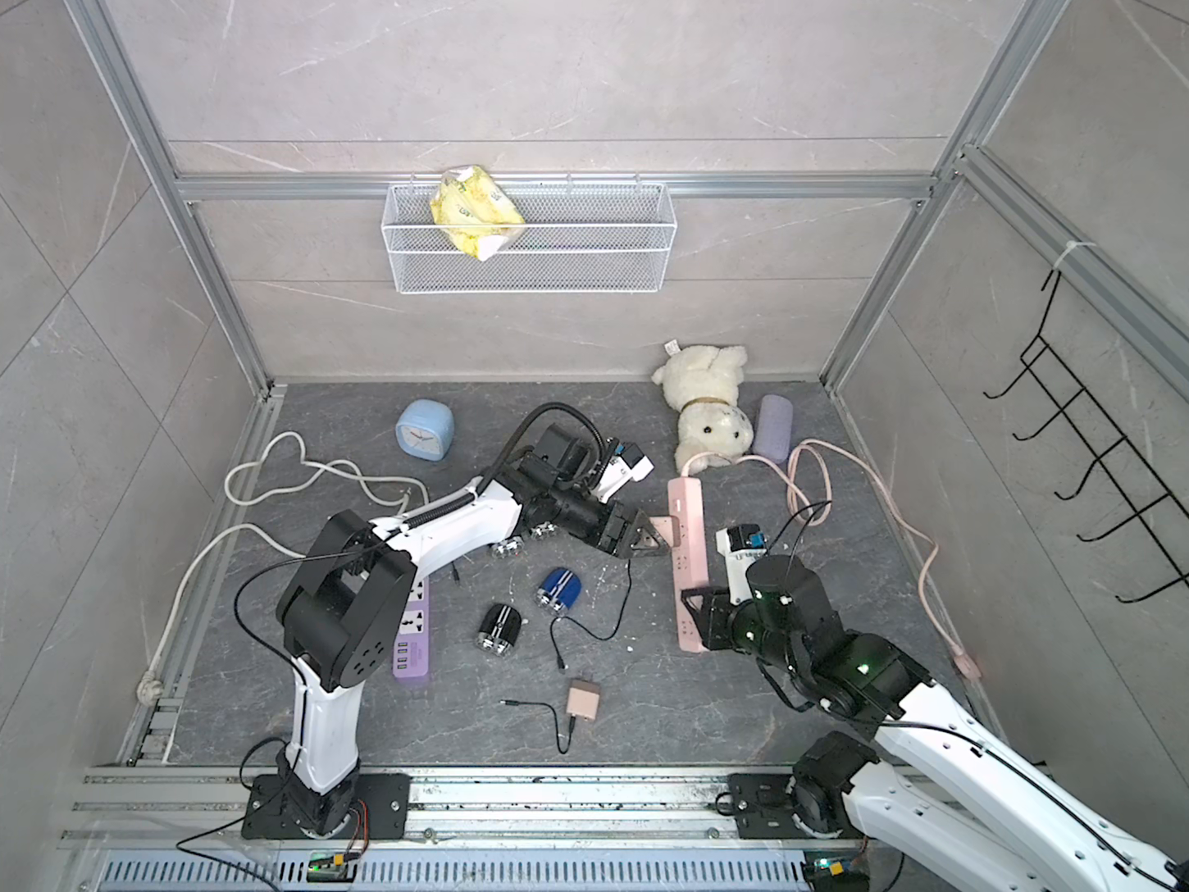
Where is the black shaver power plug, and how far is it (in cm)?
(499, 628), 87.3 cm
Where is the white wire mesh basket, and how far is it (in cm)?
(571, 240), 90.8 cm
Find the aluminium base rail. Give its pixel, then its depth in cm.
(115, 832), 74.1 cm
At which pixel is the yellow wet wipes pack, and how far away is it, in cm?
(469, 205), 87.9 cm
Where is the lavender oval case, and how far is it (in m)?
(773, 422), 1.125 m
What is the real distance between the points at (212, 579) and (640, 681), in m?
0.695
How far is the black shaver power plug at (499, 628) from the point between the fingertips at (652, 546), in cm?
25.4
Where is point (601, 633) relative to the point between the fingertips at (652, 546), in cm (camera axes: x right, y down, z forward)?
-5.8, 14.6, 8.1
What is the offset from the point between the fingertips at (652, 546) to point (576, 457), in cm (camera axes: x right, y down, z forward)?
-11.2, -12.5, -7.8
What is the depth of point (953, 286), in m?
0.951
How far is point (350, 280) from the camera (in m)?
1.091
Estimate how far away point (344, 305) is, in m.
1.133
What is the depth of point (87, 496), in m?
0.783
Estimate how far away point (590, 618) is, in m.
0.911
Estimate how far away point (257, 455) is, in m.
1.140
